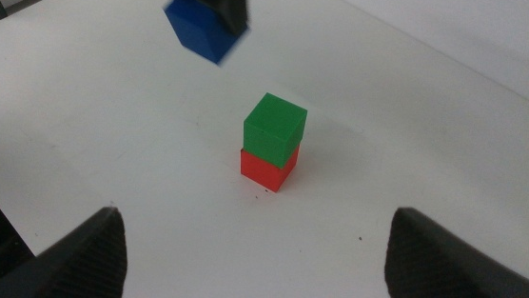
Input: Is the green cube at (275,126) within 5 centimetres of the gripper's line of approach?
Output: Nope.
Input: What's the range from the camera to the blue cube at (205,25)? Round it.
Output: It's 36 centimetres away.
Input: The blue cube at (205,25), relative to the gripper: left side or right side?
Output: Going by the photo, left.
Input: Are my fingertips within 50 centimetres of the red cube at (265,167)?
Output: Yep.
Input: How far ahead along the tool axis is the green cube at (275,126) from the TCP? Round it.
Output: Roughly 31 centimetres ahead of the tips.
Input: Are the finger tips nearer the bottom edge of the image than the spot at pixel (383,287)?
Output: Nope.
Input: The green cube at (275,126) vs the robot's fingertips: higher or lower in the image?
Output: In the image, the green cube at (275,126) appears higher than the robot's fingertips.
